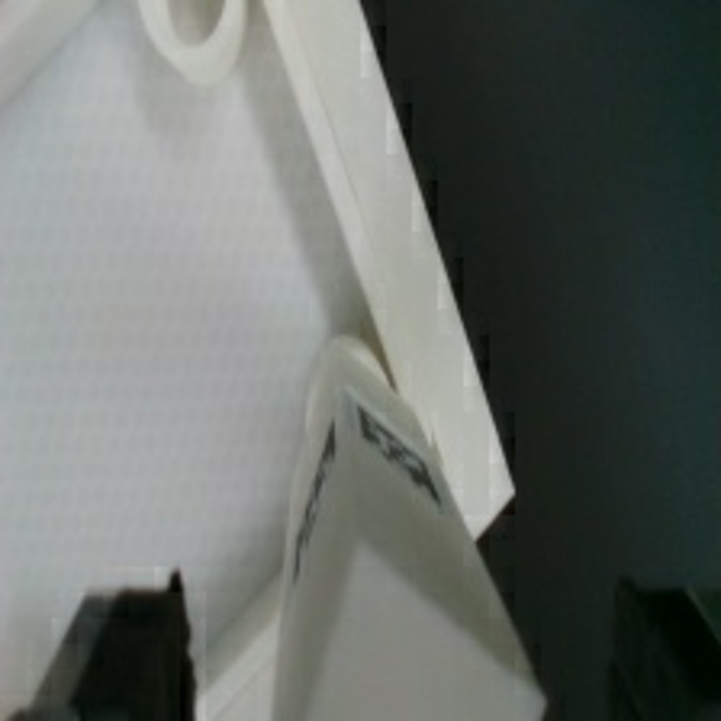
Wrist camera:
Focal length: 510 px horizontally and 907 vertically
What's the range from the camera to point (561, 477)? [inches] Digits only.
8.8
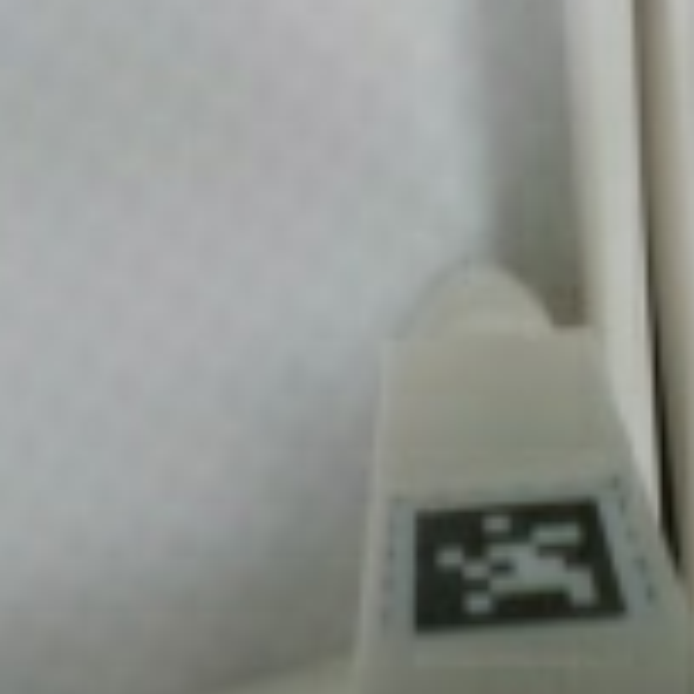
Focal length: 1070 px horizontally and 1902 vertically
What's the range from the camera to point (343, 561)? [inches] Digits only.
7.5
